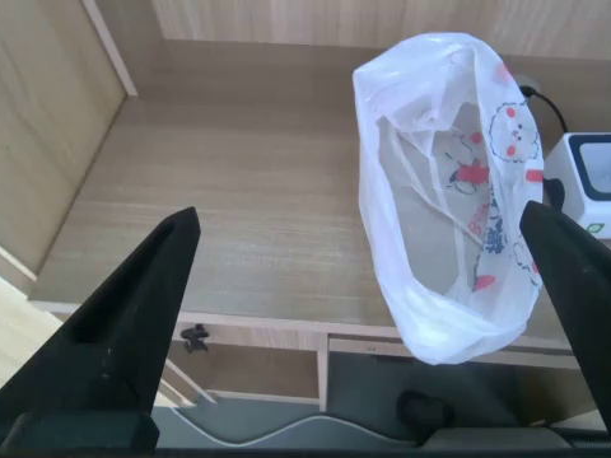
Operator: Say the depth of point <187, 74>.
A: 1.079 m B: 1.816 m C: 0.641 m
Robot: C: 0.641 m
Operator: What depth would a depth sensor at the camera report for point <21, 284>?
A: 0.902 m B: 0.222 m C: 0.447 m D: 1.821 m
Robot: C: 0.447 m
Operator: Of the two, point <434, 208> and point <276, 431>, which one is farther back?
A: point <434, 208> B: point <276, 431>
Robot: B: point <276, 431>
Operator: Distance of point <415, 33> from camera < 1 m?
A: Yes B: No
Robot: A: Yes
Operator: What depth would a depth sensor at the camera report for point <547, 360>?
A: 0.051 m B: 0.232 m C: 0.495 m D: 0.108 m
Robot: C: 0.495 m
Operator: How far off is point <494, 38> from whoever took this picture?
A: 0.349 m B: 0.642 m
Robot: B: 0.642 m
